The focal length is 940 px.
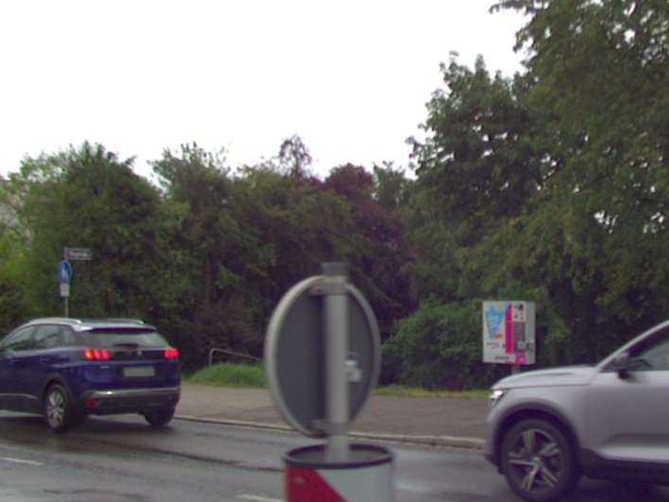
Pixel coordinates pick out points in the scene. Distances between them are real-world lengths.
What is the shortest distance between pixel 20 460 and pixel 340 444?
3767mm

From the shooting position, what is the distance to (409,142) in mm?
32264

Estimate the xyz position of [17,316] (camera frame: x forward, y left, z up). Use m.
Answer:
(28.00, 9.12, -1.88)

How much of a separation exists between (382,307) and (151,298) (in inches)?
525

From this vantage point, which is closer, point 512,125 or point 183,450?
point 183,450

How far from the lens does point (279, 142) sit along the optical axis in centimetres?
4093

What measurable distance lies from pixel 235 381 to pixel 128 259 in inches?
301

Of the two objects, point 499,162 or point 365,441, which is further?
point 499,162

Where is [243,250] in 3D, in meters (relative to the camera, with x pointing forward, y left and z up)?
(31.20, 2.91, -0.01)

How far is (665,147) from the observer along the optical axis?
52.2 ft

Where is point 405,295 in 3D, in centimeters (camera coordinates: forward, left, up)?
(3983, -306, -188)

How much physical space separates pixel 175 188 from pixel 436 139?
29.6 feet

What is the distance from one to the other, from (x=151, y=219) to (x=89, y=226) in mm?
2074

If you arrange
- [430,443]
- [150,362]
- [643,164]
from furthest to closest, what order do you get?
1. [643,164]
2. [150,362]
3. [430,443]

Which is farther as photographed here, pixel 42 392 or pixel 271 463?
pixel 42 392

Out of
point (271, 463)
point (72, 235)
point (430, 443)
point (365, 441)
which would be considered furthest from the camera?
point (72, 235)

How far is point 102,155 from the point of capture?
27512 millimetres

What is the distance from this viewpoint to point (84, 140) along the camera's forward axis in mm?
27245

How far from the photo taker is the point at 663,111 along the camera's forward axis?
51.3 ft

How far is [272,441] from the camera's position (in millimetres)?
12421

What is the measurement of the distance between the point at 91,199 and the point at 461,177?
1107 centimetres

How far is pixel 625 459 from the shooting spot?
6983 millimetres

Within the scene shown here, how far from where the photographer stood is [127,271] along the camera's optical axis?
27.1 m
